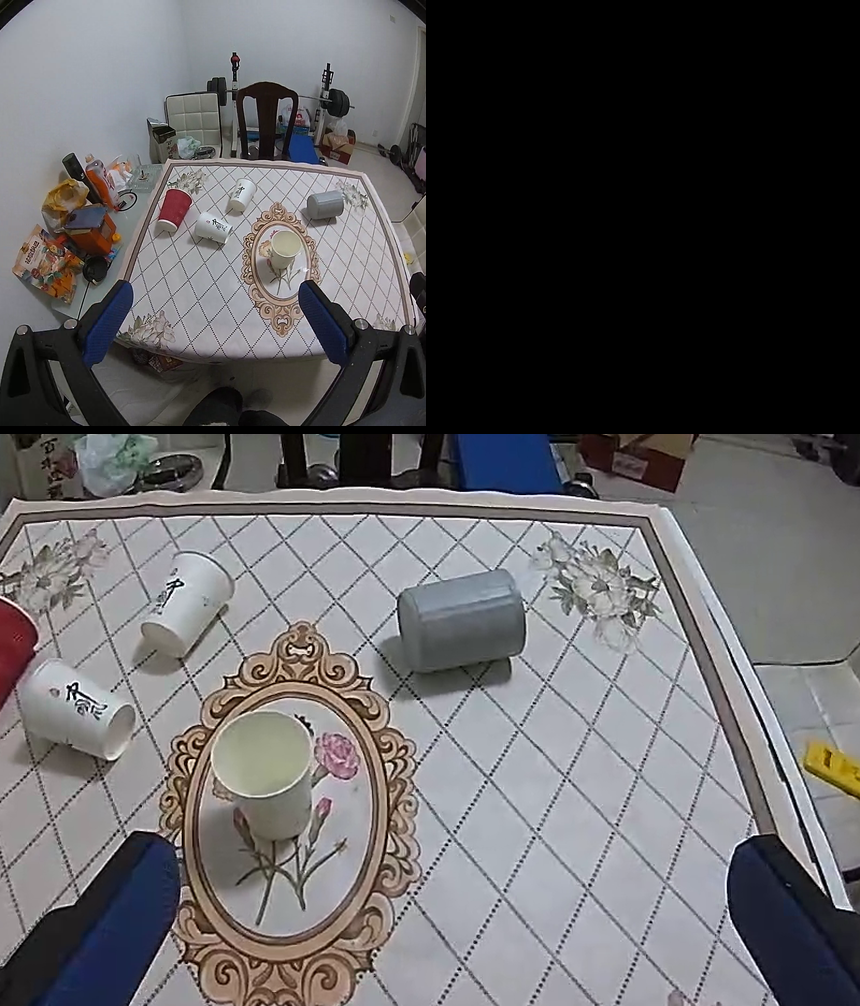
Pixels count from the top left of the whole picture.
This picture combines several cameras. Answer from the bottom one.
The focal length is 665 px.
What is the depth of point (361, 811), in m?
0.515
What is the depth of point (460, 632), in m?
0.576
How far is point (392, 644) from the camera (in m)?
0.642
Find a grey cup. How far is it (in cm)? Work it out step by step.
Location: (460, 624)
Endpoints: (454, 579), (470, 664)
Apparent size = sqrt((470 - 454)^2 + (664 - 579)^2) = 86 px
True size: about 7.6 cm
Distance = focal length * true size / apparent size = 665 * 7.6 / 86 = 58.8 cm
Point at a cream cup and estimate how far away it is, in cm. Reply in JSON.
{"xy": [264, 774], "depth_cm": 43.6}
